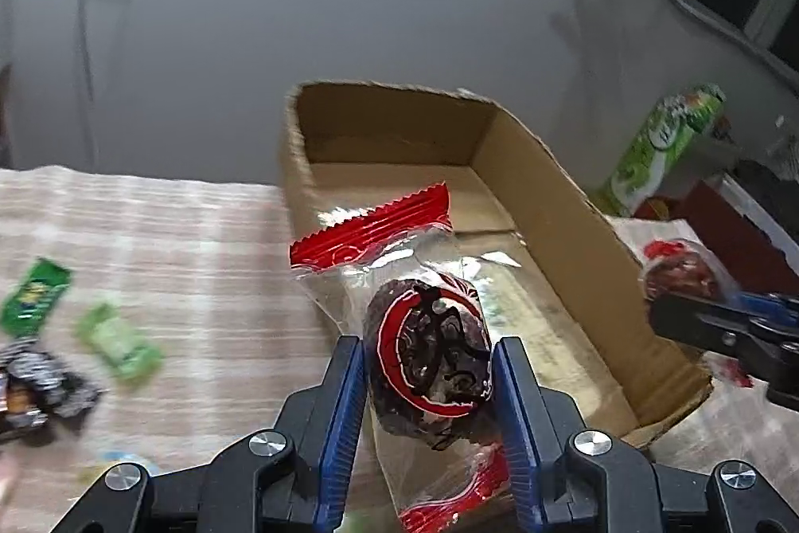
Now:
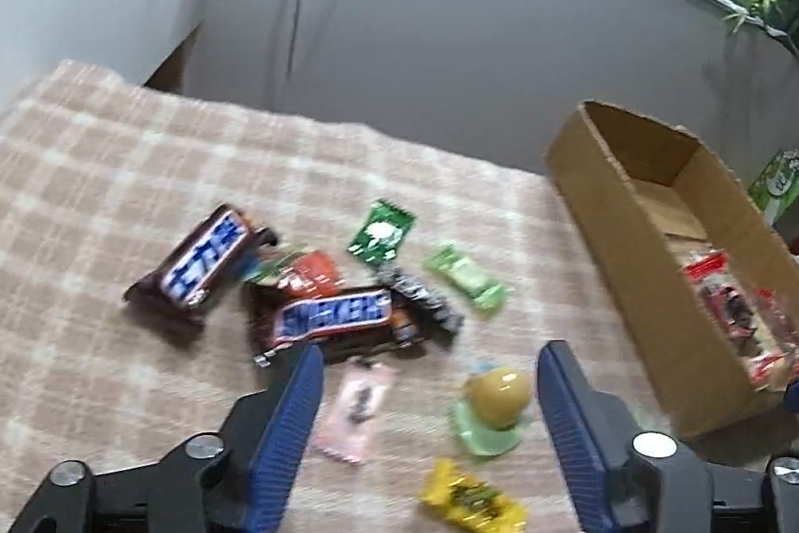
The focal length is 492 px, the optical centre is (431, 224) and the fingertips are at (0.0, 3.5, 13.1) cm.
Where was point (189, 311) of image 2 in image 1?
out of view
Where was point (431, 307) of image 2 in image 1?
[43, 389]
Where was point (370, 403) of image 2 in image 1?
out of view
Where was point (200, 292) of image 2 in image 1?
out of view
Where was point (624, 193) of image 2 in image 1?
[304, 198]
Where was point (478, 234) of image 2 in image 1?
[152, 280]
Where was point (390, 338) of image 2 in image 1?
[9, 425]
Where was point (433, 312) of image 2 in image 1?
[46, 394]
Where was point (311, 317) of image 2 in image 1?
out of view
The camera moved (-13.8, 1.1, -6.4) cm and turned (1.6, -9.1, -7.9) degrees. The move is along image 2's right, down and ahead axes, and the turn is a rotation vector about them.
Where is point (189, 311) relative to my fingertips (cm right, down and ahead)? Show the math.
In image 1: out of view, so can't triangulate
Estimated depth ≈ 18.3 cm
Right of the camera ≈ -10.0 cm
Down from the camera ≈ 3.5 cm
From the fingertips = (right, down, depth) - fingertips = (-10.0, 3.5, 18.3) - (0.0, 3.5, 13.1) = (-10.0, 0.0, 5.2) cm
Is that point where the fingertips would close? no
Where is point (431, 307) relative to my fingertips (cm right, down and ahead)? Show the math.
In image 1: (43, 389)
Lens distortion: too large to triangulate
Estimated depth ≈ 22.7 cm
Right of the camera = (x - centre x) × depth / focal length = (431 - 431) × 22.7 / 492 = 0.0 cm
Down from the camera = (y - centre y) × depth / focal length = (307 - 224) × 22.7 / 492 = 3.8 cm
From the fingertips = (right, down, depth) - fingertips = (0.0, 3.8, 22.7) - (0.0, 3.5, 13.1) = (0.0, 0.3, 9.6) cm
Is that point where the fingertips would close? no
